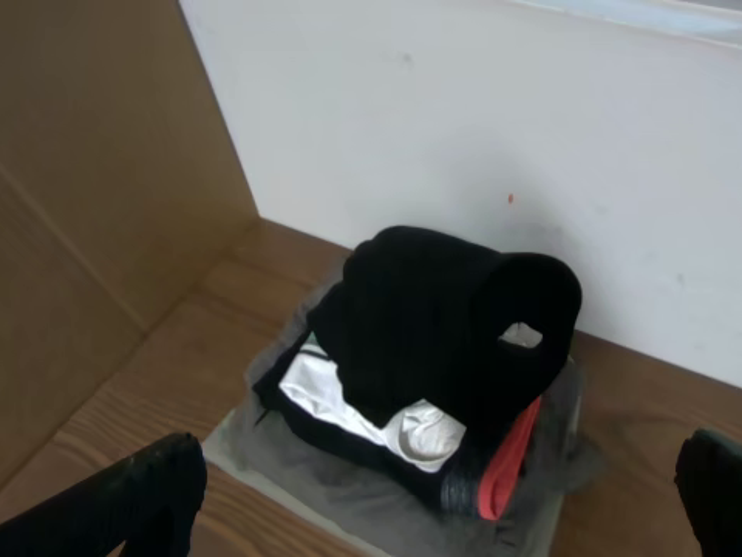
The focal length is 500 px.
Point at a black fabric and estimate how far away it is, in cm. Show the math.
Position in the image: (411, 319)
Opposite edges: (314, 309), (565, 363)
Span in pixels = √((565 - 314)² + (363 - 309)²) = 257 px
Actual span ≈ 22.4 cm
Depth = focal length × actual span / span in pixels = 500 × 22.4 / 257 = 43.6 cm
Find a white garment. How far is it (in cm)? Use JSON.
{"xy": [421, 433], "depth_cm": 43.0}
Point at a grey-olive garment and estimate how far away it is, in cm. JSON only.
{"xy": [345, 492], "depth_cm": 43.3}
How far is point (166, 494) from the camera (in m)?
0.082
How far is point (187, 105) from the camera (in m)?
0.522
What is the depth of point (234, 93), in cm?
54.4
